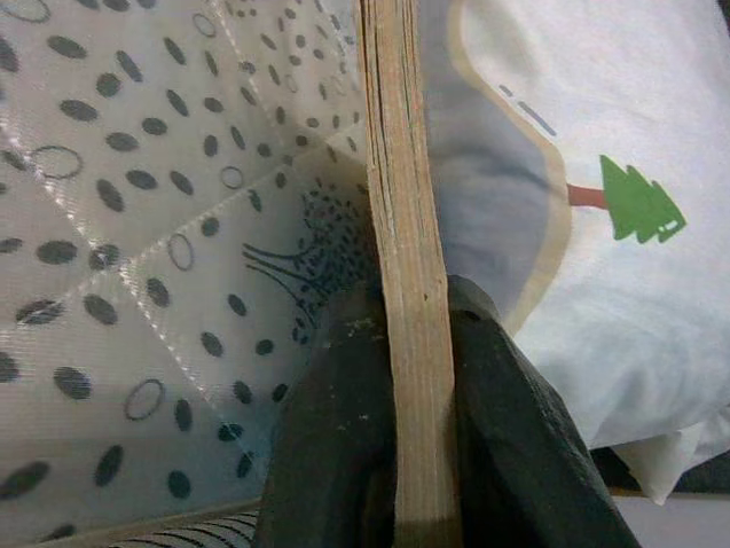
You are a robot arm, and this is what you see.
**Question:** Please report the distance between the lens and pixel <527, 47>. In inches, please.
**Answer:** Approx. 9.1 in.

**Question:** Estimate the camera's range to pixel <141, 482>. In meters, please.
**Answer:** Approx. 0.101 m.

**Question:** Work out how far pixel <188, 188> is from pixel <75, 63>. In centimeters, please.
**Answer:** Approx. 3.6 cm.

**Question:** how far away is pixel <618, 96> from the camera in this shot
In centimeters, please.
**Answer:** Approx. 21.5 cm.

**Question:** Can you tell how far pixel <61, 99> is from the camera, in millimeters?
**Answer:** Approx. 102 mm.

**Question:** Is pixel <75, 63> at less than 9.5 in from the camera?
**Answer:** Yes.

